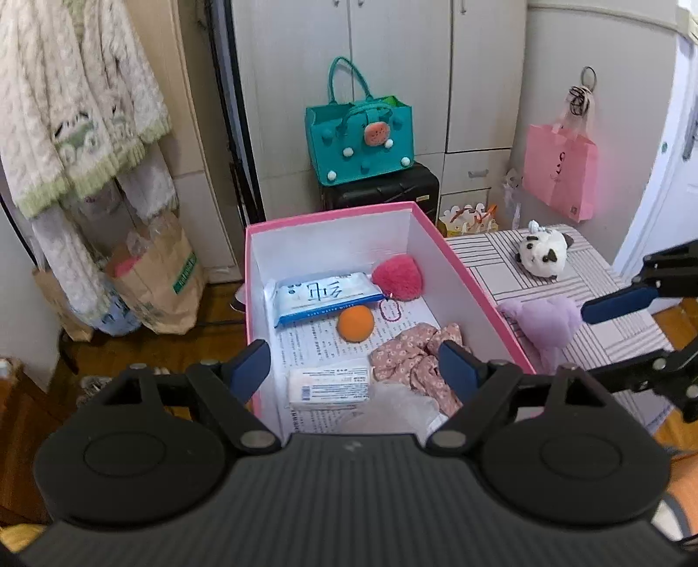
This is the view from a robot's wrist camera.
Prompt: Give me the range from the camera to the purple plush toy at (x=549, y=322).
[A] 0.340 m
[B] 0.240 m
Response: A

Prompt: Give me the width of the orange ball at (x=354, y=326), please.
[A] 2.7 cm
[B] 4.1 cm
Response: B

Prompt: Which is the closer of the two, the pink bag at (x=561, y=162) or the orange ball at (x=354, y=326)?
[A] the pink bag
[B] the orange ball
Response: B

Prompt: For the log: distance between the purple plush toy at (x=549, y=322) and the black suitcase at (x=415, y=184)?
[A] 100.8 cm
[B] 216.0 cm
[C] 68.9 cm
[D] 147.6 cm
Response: C

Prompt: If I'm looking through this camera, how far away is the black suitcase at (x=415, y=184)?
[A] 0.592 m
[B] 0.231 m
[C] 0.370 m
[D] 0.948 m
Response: D

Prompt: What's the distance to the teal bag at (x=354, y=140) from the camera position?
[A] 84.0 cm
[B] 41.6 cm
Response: A

